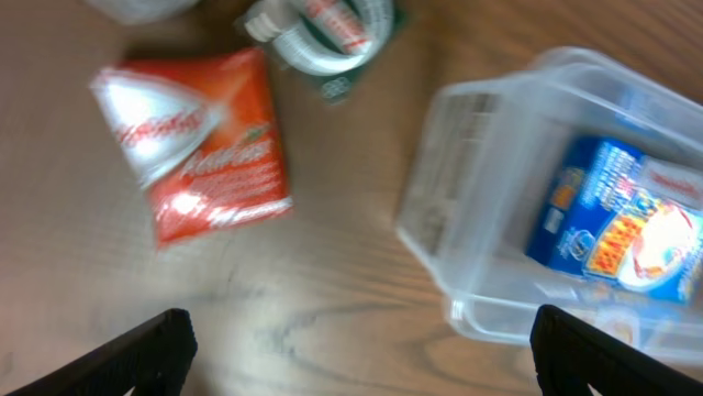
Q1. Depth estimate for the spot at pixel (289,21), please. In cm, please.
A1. approx. 17.2 cm

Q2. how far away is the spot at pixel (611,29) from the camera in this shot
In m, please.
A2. approx. 0.255 m

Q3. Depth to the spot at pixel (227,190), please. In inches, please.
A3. approx. 6.9 in

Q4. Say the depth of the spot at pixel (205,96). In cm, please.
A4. approx. 16.3 cm

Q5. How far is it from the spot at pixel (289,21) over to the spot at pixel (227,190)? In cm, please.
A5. approx. 8.8 cm

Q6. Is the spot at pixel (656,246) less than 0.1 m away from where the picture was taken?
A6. no

